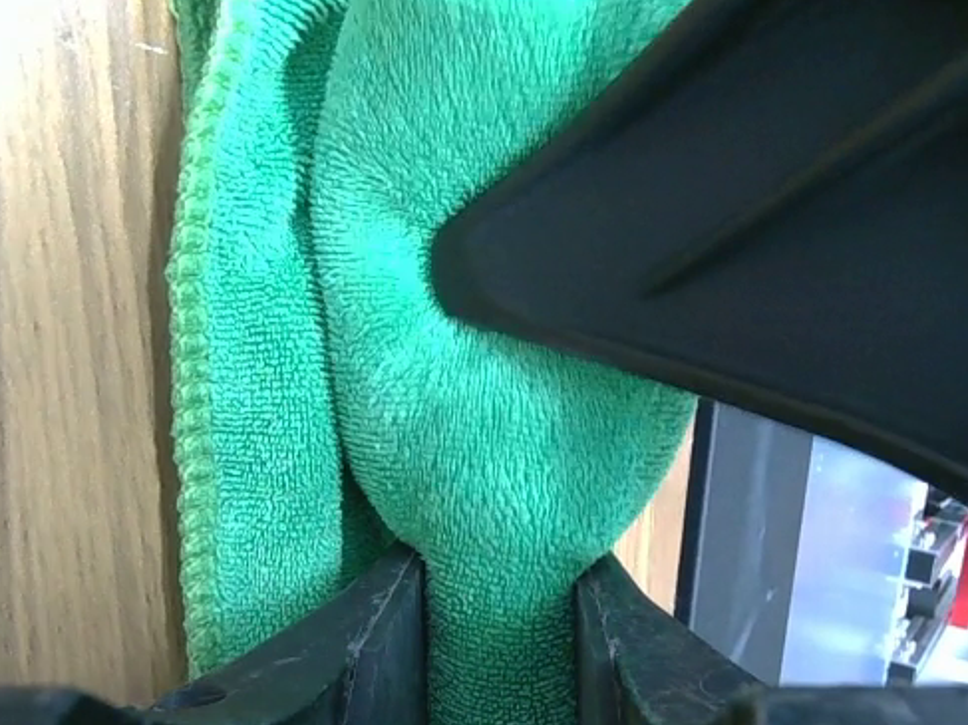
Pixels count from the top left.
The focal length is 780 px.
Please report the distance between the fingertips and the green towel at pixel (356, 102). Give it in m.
Estimated at 0.08 m.
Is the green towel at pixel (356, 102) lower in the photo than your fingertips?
No.
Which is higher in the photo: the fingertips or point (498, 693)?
The fingertips are higher in the photo.
